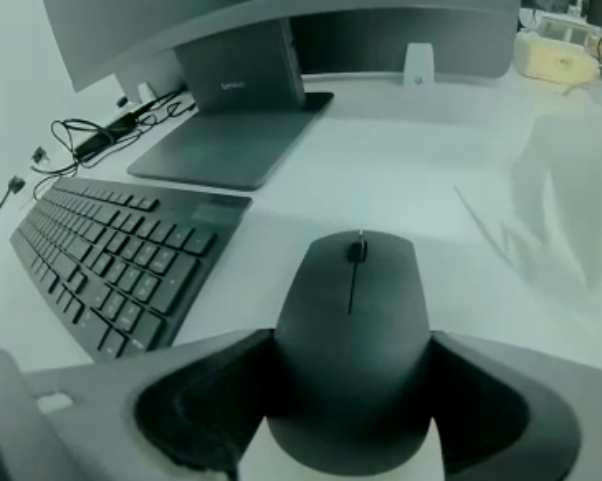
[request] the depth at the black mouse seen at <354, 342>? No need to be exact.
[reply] 8 cm
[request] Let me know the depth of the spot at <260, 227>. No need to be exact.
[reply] 17 cm
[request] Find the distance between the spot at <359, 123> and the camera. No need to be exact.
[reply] 23 cm
